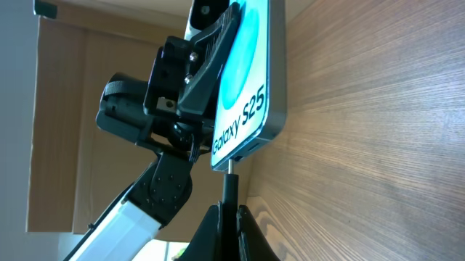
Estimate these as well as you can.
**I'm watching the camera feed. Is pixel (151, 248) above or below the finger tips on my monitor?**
below

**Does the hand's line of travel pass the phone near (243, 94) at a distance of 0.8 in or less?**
no

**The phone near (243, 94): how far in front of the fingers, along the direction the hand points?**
26 mm

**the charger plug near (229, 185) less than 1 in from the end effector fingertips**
yes

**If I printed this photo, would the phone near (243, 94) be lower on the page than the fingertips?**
no

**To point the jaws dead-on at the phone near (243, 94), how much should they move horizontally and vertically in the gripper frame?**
right: 6 mm / up: 43 mm

